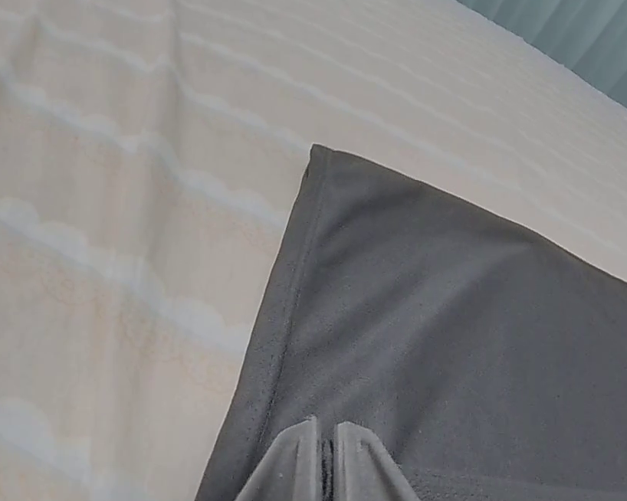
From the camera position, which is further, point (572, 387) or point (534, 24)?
point (534, 24)

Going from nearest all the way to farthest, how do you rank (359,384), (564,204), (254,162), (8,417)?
(8,417) → (359,384) → (254,162) → (564,204)

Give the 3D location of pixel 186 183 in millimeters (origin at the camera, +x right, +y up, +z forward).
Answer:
(-70, 37, 213)

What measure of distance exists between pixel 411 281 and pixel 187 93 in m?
0.198

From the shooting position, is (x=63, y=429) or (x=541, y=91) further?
(x=541, y=91)

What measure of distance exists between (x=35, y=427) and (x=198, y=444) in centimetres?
6.0

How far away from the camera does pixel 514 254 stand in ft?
0.876

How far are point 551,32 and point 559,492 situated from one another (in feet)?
5.563

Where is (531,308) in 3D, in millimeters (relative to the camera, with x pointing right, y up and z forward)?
(143, -39, 240)

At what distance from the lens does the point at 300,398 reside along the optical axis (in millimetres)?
157

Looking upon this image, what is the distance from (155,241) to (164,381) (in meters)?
0.068

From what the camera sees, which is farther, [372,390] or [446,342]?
[446,342]

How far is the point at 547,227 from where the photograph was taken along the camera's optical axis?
32.6 centimetres

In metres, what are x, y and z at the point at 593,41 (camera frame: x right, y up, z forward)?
(1.118, 0.824, 1.253)

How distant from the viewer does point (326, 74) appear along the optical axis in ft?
1.155

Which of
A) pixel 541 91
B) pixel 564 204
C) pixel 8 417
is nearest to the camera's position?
pixel 8 417

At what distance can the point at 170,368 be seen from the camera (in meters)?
0.152

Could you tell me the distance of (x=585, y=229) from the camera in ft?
1.173

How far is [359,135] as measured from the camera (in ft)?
1.003

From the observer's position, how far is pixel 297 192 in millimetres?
241

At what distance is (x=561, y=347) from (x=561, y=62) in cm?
162.7

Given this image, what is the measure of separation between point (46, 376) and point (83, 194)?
9.4cm

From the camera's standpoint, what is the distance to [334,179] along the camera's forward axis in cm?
23.6
